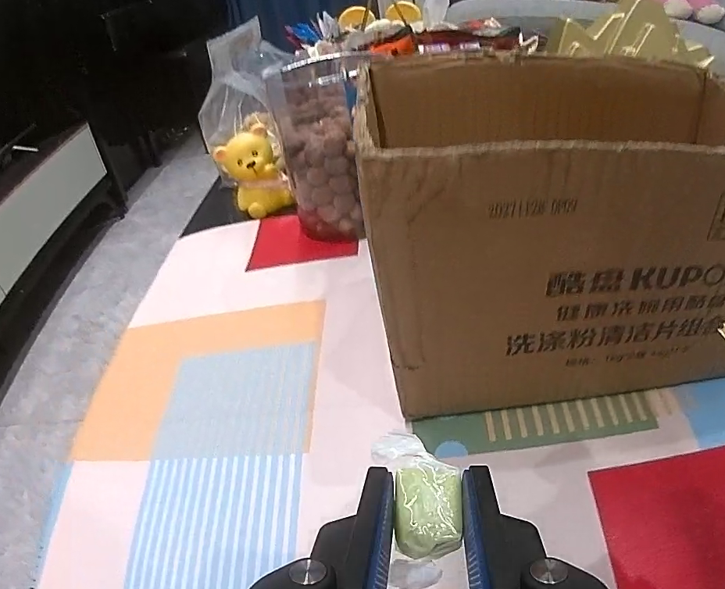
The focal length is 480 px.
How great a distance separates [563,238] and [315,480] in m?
0.17

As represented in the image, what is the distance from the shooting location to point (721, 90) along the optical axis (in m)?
0.23

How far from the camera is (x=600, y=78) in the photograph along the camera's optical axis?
25.5cm

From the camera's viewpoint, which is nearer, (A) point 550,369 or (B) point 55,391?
(A) point 550,369

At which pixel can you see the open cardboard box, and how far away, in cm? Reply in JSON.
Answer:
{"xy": [597, 235], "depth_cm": 16.6}

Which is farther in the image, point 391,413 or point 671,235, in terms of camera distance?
point 391,413

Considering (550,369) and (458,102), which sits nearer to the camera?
(550,369)

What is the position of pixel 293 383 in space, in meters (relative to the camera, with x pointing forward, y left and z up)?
(0.288, 0.043, -0.054)

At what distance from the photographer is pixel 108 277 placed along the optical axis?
1304 millimetres

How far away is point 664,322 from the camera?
19.6 cm

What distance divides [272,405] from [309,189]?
7.25 inches

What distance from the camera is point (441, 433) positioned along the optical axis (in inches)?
9.49

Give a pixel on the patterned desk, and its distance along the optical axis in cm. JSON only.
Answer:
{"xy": [214, 423], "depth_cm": 27.6}

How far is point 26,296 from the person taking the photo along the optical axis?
1.11 m

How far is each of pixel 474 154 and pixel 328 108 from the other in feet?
0.70

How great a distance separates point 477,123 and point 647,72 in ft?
0.39

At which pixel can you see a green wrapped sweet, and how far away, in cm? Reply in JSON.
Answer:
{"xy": [426, 510], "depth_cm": 10.8}

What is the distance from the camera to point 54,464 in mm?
797

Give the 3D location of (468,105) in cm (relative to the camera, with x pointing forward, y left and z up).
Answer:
(27.6, -6.1, 11.8)

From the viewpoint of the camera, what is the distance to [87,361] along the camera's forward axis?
3.353 feet
